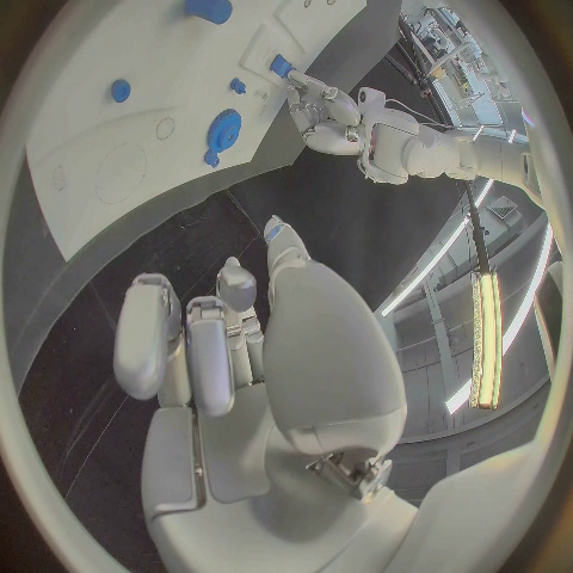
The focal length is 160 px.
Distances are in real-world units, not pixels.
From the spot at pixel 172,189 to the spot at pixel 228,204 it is 698 millimeters.
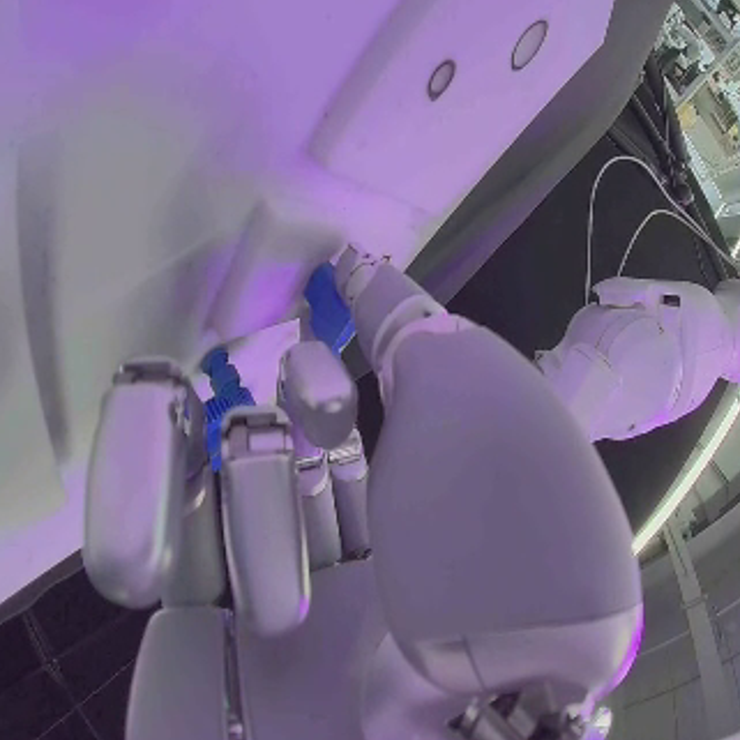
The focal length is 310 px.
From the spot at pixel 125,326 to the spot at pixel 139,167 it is 43 millimeters.
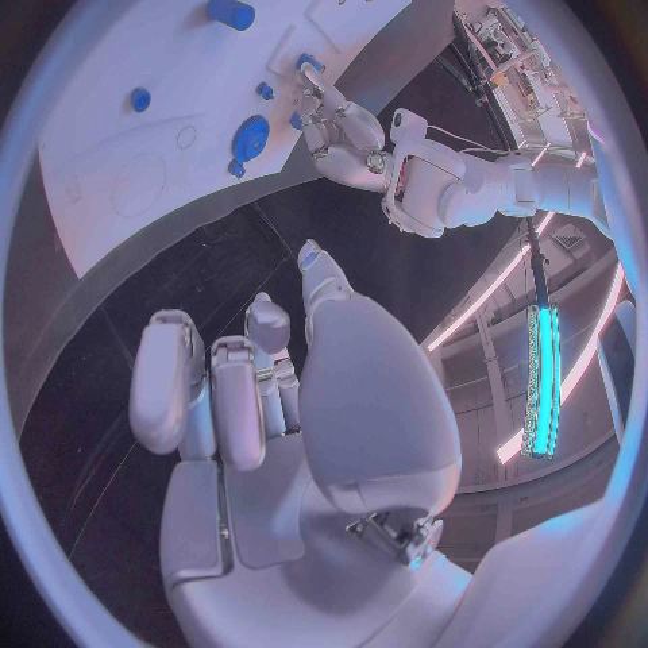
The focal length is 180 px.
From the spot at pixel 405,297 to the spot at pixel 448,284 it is 326 millimeters.
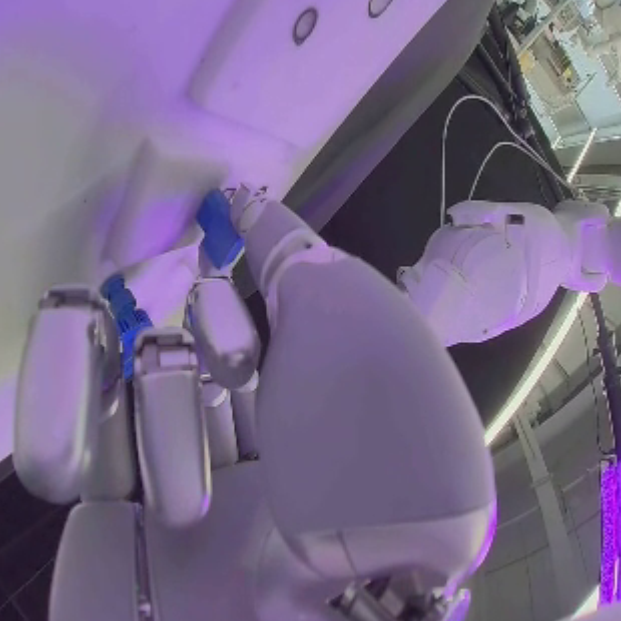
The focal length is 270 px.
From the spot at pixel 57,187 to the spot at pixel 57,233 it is 17 millimeters.
